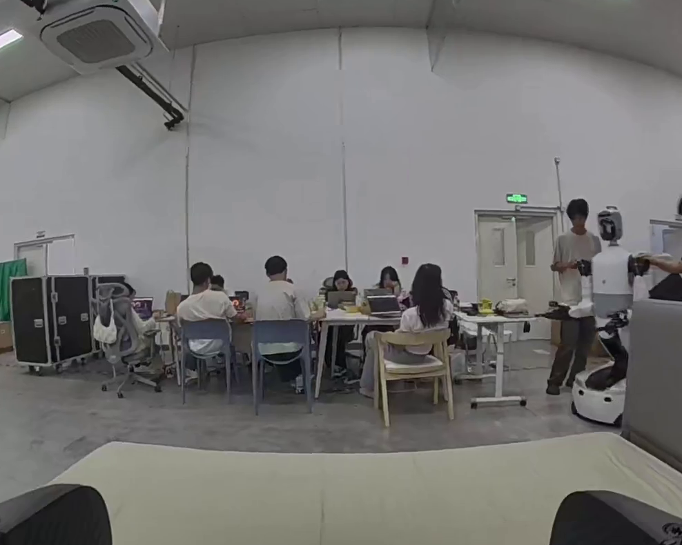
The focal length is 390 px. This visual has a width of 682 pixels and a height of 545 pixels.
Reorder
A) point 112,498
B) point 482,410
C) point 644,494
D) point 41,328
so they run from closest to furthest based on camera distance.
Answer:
point 644,494, point 112,498, point 482,410, point 41,328

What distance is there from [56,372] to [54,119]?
539.9 centimetres

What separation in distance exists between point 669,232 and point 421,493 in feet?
27.26

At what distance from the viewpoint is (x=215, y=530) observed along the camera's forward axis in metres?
0.80

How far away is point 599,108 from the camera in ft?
19.84

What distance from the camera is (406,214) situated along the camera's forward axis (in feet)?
20.10

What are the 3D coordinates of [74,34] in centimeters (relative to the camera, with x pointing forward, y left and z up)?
(250.0, 227.2, 212.1)

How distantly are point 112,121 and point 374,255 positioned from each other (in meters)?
5.50

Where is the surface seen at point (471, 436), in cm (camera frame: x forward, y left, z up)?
(250.6, -92.9, -114.2)

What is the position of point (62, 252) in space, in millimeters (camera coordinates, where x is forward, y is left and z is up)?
(6306, 5314, 474)

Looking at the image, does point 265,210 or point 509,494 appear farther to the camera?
point 265,210

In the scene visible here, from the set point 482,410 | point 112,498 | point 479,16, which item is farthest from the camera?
point 479,16

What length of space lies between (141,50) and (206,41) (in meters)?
3.90

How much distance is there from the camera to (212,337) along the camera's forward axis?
341.9 cm

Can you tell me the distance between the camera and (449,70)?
6.14 m

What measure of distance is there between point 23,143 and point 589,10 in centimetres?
1112.8

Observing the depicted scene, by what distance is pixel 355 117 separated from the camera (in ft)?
20.23

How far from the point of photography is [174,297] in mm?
4229

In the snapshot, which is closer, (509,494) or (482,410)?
(509,494)

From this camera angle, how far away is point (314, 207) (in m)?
6.16

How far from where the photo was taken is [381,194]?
6138 millimetres

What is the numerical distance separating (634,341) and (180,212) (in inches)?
253.60
